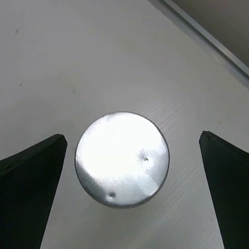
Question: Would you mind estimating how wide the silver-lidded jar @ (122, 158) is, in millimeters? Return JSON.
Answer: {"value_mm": 56}

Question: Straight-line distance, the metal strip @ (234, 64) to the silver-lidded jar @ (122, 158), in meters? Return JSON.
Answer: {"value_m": 0.268}

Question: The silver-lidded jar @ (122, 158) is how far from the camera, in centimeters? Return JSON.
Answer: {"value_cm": 13.8}

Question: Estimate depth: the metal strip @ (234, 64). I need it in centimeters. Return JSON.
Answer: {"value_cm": 34.1}

